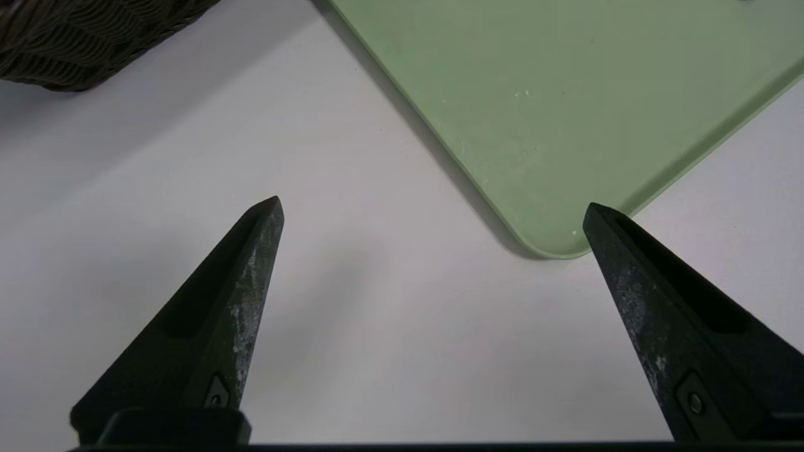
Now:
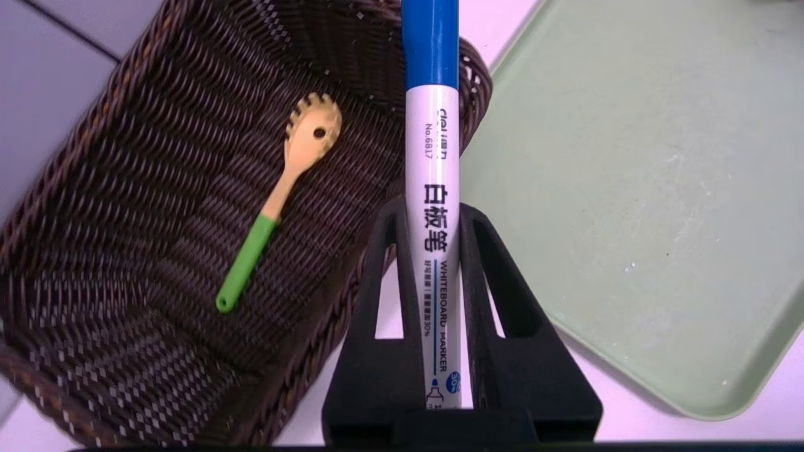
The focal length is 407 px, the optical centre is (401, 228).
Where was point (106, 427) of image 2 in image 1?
out of view
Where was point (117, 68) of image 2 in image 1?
out of view
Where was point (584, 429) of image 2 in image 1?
on the gripper
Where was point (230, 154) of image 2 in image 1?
out of view
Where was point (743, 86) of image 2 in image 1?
out of view
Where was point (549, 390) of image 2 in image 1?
on the gripper
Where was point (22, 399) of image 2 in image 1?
out of view
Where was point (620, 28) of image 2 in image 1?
out of view
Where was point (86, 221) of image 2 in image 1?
out of view
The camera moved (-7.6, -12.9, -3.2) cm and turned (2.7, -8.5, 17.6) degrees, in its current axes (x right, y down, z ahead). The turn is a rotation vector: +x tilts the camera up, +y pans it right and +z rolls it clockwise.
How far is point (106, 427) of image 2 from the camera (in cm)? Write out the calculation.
Match in image 1: out of view, so can't triangulate
Depth by eye: about 22.0 cm
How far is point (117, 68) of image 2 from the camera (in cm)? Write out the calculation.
Match in image 1: out of view, so can't triangulate
Depth by eye: about 23.3 cm
